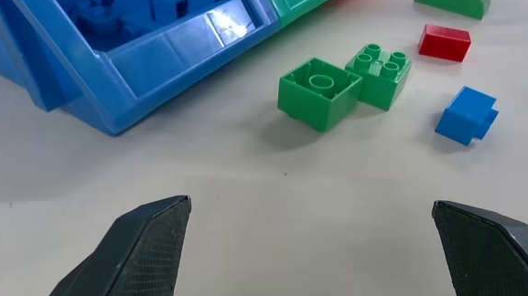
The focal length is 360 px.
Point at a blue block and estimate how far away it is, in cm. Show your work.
Pixel: (468, 117)
Edges: (448, 106), (489, 127)
Size in pixels = √((489 − 448)² + (127 − 106)²) = 46 px
True size ≈ 2.3 cm
Depth = focal length × true size ÷ size in pixels = 360 × 2.3 ÷ 46 = 18.0 cm
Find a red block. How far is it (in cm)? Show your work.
Pixel: (440, 42)
Edges: (421, 38), (469, 47)
Size in pixels = √((469 − 421)² + (47 − 38)²) = 49 px
True size ≈ 3.3 cm
Depth = focal length × true size ÷ size in pixels = 360 × 3.3 ÷ 49 = 24.2 cm
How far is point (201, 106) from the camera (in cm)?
19.9
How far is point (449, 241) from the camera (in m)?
0.095
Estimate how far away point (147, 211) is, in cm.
8.1
